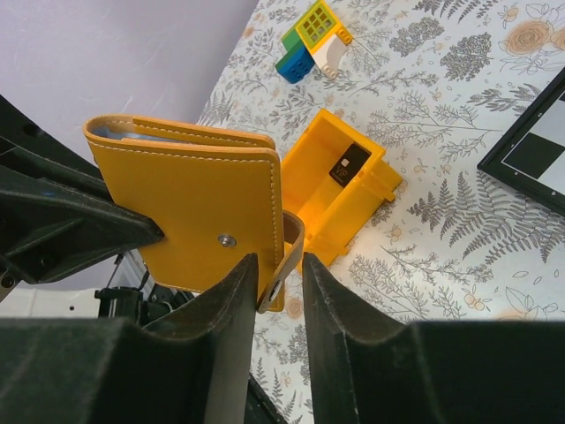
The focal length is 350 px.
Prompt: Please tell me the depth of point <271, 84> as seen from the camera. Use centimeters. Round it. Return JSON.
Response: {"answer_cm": 66}

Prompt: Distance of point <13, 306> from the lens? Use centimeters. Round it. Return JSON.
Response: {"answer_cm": 46}

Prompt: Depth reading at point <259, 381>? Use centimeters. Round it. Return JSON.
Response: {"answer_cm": 47}

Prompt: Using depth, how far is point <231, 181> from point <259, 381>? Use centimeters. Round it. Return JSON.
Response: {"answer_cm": 42}

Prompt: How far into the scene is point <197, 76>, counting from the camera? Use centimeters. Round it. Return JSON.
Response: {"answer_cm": 81}

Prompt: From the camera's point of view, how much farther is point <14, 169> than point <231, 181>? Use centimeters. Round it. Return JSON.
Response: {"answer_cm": 4}

